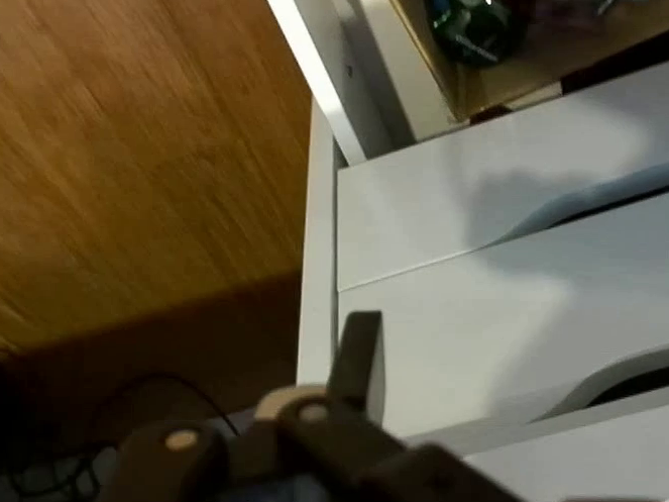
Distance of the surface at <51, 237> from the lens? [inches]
It's roughly 44.0 inches from the lens.
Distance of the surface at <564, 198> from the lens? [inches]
It's roughly 13.4 inches from the lens.
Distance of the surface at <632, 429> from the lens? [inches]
It's roughly 9.0 inches from the lens.
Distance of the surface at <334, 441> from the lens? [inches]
It's roughly 4.2 inches from the lens.
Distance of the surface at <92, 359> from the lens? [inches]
It's roughly 51.3 inches from the lens.
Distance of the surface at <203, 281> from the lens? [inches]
It's roughly 46.0 inches from the lens.
